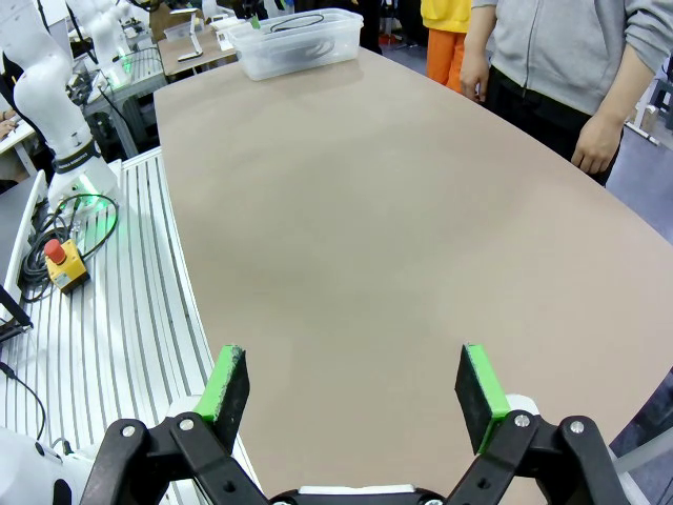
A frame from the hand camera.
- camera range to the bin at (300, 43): 31.6 inches
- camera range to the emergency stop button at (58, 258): 23.5 inches
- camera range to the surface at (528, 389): 12.0 inches
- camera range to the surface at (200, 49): 64.3 inches
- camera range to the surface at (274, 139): 25.1 inches
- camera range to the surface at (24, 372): 20.3 inches
